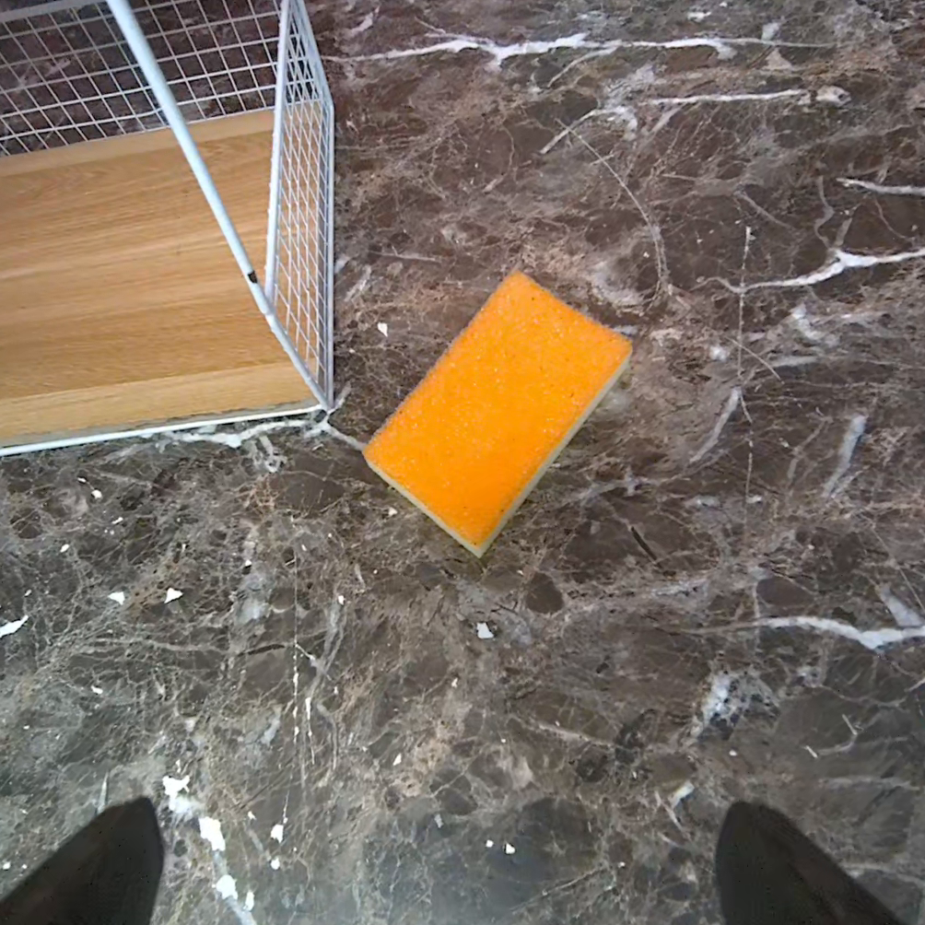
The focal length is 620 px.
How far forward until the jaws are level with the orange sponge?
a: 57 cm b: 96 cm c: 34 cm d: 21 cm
d

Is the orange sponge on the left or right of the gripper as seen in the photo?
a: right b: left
a

